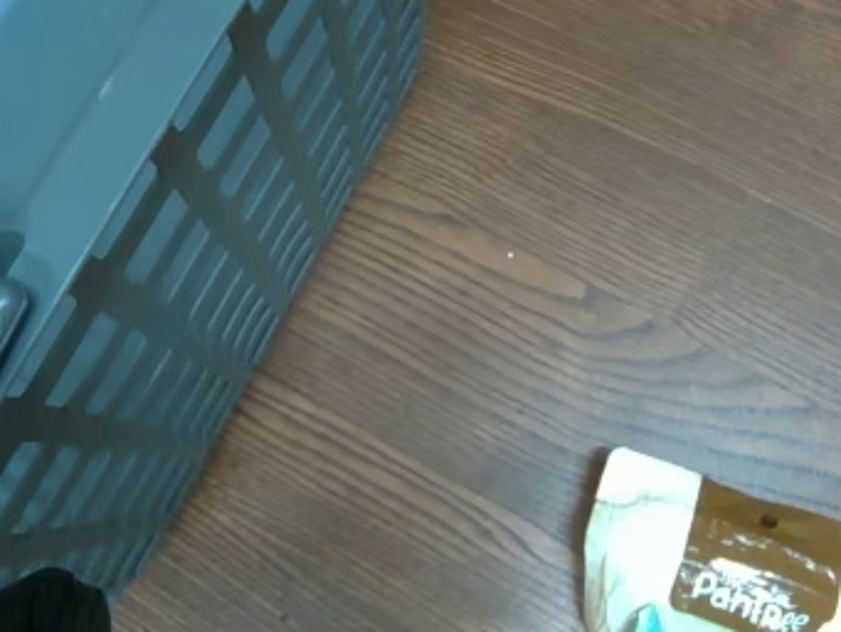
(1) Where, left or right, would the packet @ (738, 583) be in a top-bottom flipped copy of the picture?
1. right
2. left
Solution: 1.
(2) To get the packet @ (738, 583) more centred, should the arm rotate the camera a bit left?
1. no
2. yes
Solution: 1.
